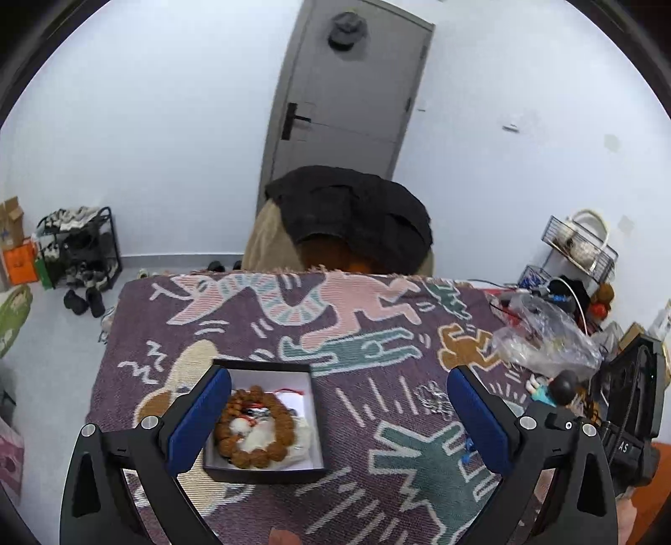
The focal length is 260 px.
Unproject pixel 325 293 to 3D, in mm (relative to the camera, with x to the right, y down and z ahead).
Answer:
(-21, 3, 449)

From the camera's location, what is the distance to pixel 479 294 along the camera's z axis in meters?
0.588

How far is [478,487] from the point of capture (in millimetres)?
214

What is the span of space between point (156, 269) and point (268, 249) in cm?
143.8

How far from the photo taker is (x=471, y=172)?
1.057 m

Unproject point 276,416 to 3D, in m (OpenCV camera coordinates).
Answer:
(-0.062, 0.127, 0.236)

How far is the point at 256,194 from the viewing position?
4.931 feet

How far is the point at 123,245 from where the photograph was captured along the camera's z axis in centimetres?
131.6

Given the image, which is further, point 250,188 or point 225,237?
point 225,237

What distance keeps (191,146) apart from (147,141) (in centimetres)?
29.7

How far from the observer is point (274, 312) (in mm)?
400

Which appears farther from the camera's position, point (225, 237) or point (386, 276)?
point (225, 237)

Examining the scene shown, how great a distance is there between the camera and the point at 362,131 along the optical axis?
1.437m

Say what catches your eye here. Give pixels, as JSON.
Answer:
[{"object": "orange bag", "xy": [22, 264]}, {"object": "shoe rack", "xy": [80, 247]}, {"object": "black strap", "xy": [624, 447]}]

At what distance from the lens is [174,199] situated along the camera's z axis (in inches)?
51.44

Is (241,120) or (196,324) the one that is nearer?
(196,324)

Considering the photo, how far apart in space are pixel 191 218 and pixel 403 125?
155.4 cm

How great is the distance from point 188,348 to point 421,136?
167.2 centimetres
